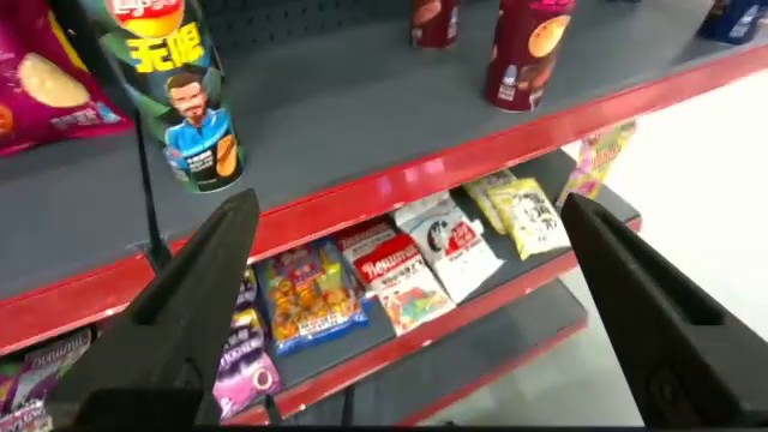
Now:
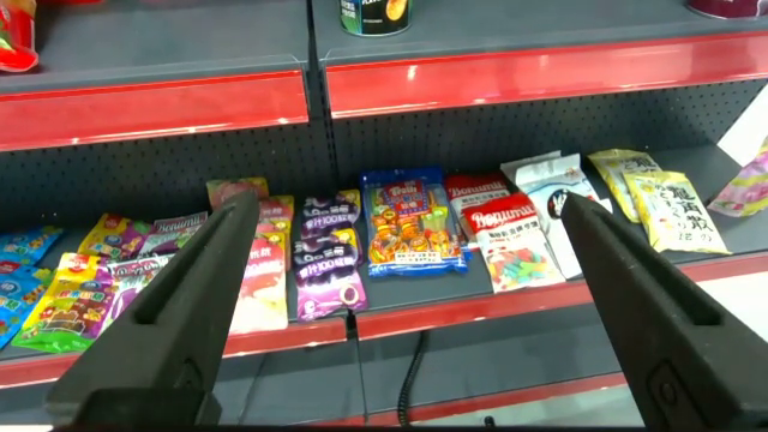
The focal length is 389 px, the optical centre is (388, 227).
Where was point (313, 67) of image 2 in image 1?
[157, 244]
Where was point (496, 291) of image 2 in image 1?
[398, 333]
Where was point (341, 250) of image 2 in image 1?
[245, 333]
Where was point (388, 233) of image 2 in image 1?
[287, 305]
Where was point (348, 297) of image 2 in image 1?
[262, 381]
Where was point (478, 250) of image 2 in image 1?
[375, 297]
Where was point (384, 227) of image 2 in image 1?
[283, 300]
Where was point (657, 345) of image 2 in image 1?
on the gripper
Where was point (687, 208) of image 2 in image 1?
[540, 211]
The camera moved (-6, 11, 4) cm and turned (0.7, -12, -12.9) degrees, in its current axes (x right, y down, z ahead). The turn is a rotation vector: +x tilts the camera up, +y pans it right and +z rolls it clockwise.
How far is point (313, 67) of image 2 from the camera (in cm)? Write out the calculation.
Same point in image 1: (157, 244)
Lens distortion: small
Corrected for the turn = (157, 244) rotated by (-0.7, 12, 12.9) degrees = (257, 208)
Disparity in y = 208 - 67 = 141 px
Pixels from centre = 208 - 227 = -19 px
Depth = (focal length * move down - pixels from centre * move ahead) / disparity = (389 * 11 - (-19) * 4) / 141 = (4279 - (-76)) / 141 = 4355 / 141 = 30.9 cm
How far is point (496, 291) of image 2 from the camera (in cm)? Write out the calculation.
Same point in image 1: (398, 333)
Lens distortion: small
Corrected for the turn = (398, 333) rotated by (-0.7, 12, 12.9) degrees = (455, 349)
Disparity in y = 349 - 291 = 58 px
Pixels from centre = 349 - 227 = 122 px
Depth = (focal length * move down - pixels from centre * move ahead) / disparity = (389 * 11 - 122 * 4) / 58 = (4279 - 488) / 58 = 3791 / 58 = 65.4 cm
